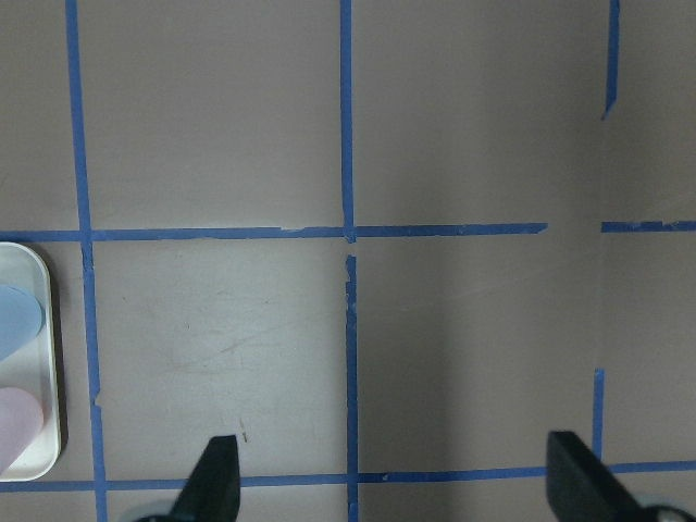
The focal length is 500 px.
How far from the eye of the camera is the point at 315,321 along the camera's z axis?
474 mm

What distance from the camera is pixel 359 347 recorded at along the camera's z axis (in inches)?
18.82

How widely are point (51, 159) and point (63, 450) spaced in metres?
0.27

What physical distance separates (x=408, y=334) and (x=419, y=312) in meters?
0.02

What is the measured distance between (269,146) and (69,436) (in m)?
0.33

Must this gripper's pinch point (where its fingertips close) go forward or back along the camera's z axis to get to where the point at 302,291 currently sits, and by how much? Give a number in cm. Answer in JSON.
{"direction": "forward", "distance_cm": 31.1}

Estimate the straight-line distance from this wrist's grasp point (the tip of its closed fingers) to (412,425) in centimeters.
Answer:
34.6

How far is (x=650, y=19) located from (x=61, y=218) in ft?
1.86

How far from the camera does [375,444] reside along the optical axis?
488mm

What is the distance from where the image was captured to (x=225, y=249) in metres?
0.47

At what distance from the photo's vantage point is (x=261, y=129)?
1.493ft

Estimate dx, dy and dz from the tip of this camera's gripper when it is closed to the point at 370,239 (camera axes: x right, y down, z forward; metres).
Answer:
(0.004, -0.078, 0.308)

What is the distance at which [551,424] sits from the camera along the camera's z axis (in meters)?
0.49

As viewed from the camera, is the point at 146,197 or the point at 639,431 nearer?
the point at 146,197

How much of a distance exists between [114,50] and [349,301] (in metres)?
0.31

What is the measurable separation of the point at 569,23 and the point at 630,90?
0.276ft

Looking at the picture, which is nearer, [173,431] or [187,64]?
[187,64]

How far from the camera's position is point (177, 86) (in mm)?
449

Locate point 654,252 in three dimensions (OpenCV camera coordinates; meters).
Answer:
(0.288, -0.007, 0.480)

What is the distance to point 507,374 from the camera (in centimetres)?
48.6

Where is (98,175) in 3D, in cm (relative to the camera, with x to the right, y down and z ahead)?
(-23.0, -7.6, 45.4)

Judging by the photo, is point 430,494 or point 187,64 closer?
point 187,64

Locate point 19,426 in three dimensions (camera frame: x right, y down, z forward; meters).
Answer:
(-0.287, 0.143, 0.430)

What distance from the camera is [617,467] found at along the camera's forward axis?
1.640 ft

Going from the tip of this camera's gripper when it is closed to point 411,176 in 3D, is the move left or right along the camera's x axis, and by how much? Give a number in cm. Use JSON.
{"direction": "right", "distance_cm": 4.2}
